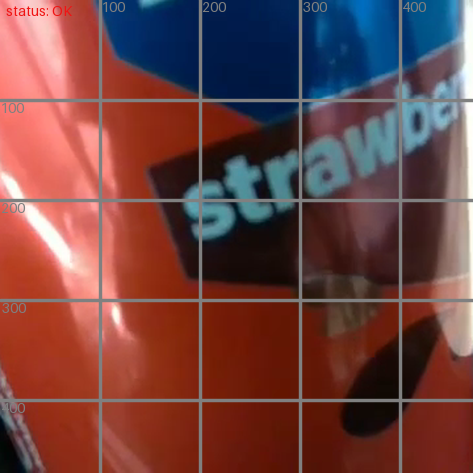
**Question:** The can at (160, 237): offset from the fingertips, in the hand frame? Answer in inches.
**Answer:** Seen from the gripper's frame, the fingertips reach the can at (160, 237) by moving 1 inch left, 2 inches up and 2 inches back.

